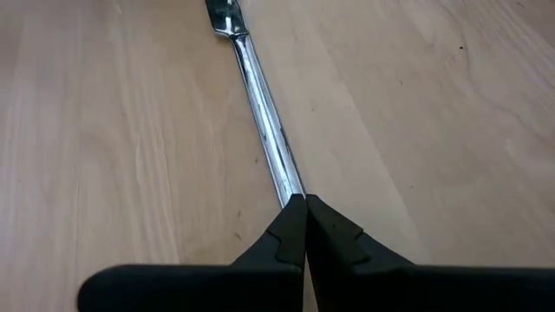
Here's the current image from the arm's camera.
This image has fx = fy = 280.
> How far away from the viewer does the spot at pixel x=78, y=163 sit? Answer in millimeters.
127 millimetres
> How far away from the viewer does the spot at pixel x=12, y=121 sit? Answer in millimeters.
144 millimetres
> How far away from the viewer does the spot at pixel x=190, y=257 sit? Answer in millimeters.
103 millimetres
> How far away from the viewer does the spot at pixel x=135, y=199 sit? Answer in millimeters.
114 millimetres
